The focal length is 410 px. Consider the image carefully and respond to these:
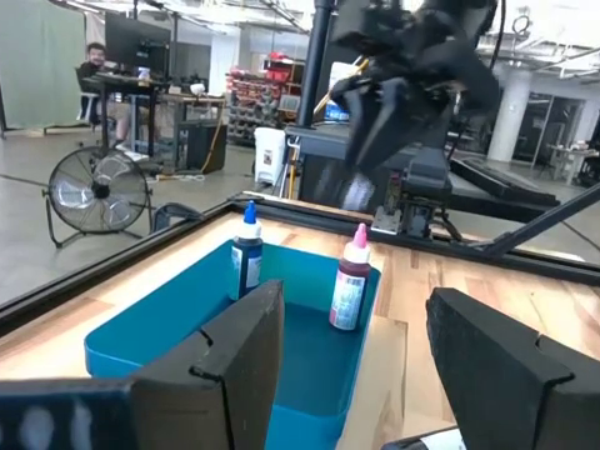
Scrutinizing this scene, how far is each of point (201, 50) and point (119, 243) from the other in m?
2.673

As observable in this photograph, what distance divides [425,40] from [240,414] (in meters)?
0.315

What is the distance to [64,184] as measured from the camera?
2098 millimetres

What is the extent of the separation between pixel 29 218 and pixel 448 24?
259.0 cm

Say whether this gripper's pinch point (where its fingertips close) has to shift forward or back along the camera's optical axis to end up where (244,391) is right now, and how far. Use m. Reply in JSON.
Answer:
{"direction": "back", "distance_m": 0.041}

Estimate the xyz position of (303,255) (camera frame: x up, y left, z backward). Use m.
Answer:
(-0.036, -0.004, -0.471)

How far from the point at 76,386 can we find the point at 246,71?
435.7 cm

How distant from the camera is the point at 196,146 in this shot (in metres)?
3.527

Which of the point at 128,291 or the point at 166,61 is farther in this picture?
the point at 166,61

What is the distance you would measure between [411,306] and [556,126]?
400.1 centimetres

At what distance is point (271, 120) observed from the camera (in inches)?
165.11

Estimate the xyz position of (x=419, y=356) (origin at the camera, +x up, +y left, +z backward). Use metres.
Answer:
(-0.135, -0.122, -0.405)

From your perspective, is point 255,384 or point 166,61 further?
point 166,61

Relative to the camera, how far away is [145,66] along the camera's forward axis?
2.969 metres

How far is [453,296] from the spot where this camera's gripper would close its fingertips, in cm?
2.6

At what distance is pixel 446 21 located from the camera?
29.4cm

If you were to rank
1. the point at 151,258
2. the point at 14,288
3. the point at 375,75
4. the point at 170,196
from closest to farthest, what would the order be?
1. the point at 375,75
2. the point at 151,258
3. the point at 14,288
4. the point at 170,196

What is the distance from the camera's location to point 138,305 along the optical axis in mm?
327

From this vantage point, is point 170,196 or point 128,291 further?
point 170,196

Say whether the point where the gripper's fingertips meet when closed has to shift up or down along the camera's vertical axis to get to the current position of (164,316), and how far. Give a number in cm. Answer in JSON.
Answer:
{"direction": "down", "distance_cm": 6.0}

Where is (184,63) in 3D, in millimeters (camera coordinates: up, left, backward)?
(1613, 1147, -4102)

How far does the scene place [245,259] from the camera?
43.2cm

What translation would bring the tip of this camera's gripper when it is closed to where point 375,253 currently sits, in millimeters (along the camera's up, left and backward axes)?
(-25, -105, -532)

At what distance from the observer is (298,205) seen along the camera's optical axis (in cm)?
77.9

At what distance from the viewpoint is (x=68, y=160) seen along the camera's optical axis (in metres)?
2.125

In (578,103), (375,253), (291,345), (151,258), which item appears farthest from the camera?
(578,103)

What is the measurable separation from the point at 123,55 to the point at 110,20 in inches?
8.61
